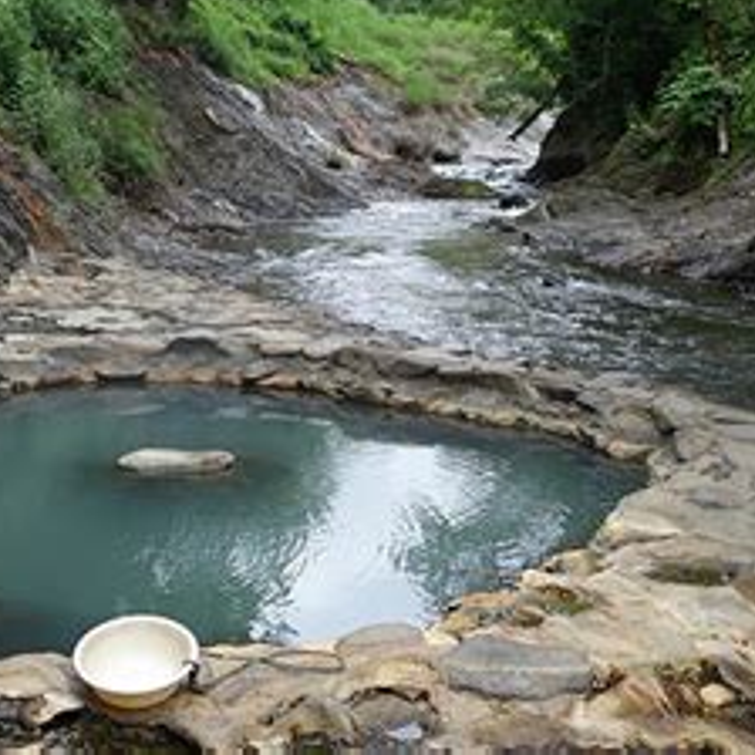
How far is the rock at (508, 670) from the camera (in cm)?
280.9
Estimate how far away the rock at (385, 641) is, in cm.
304.3
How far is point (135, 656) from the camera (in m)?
2.686
